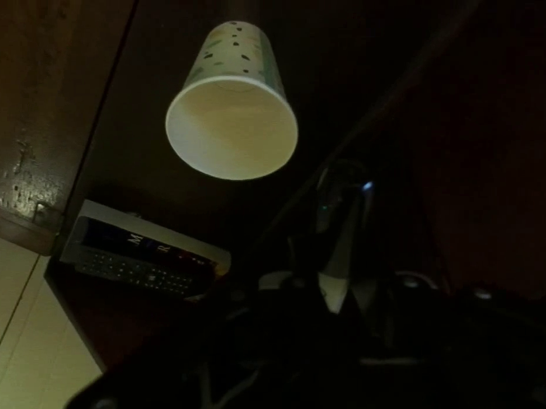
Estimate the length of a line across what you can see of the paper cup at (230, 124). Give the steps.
Actual size: about 10.3 cm
Edges: (203, 45), (249, 178)
Size in pixels = sqrt((249 - 203)^2 + (178 - 45)^2) = 141 px
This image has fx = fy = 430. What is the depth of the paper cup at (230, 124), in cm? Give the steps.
Distance = focal length * actual size / size in pixels = 430 * 10.3 / 141 = 31.4 cm
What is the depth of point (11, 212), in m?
0.523
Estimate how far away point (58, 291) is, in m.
0.556
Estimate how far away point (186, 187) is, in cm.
48.4
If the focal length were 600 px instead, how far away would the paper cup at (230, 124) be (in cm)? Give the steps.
Distance = focal length * actual size / size in pixels = 600 * 10.3 / 141 = 43.8 cm
